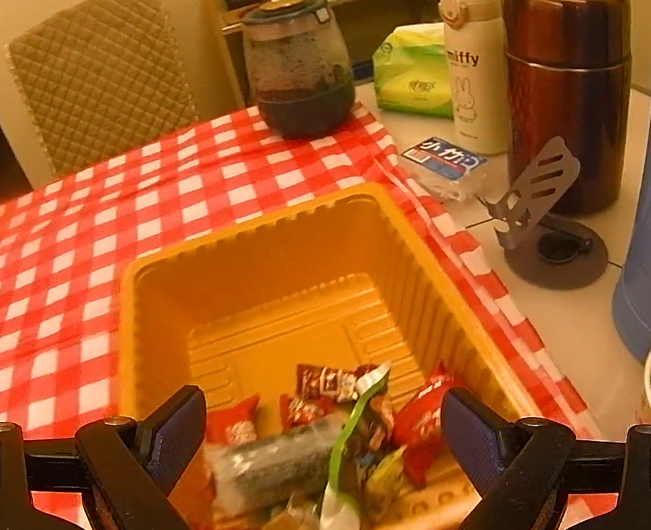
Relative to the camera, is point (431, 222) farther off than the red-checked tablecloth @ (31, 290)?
No
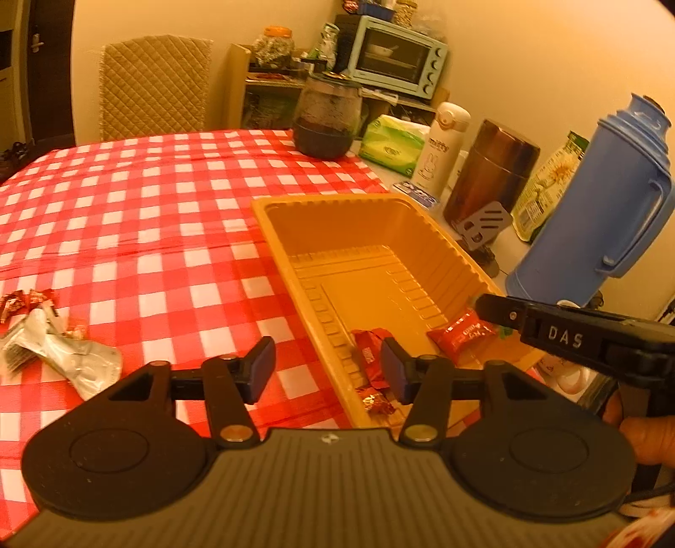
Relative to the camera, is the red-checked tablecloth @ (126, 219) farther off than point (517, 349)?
Yes
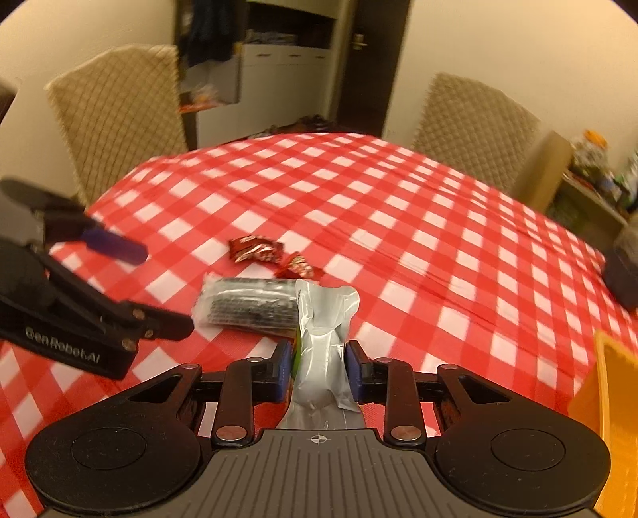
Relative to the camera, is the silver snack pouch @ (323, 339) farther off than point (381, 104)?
No
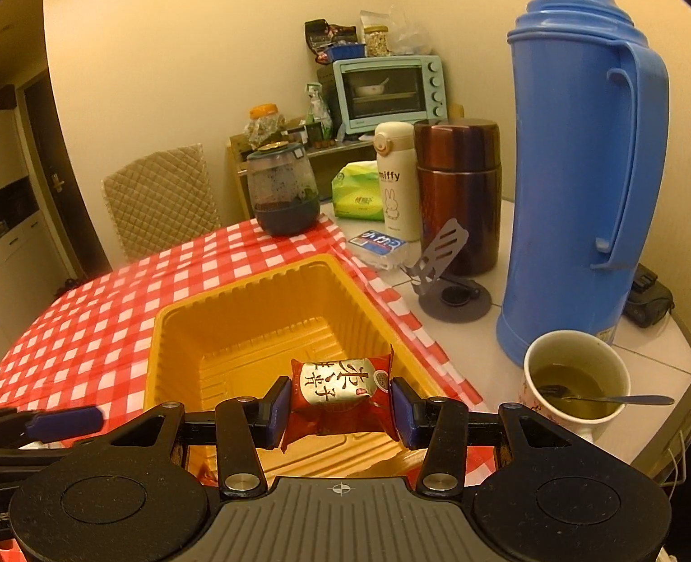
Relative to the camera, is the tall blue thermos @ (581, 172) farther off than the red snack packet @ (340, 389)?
Yes
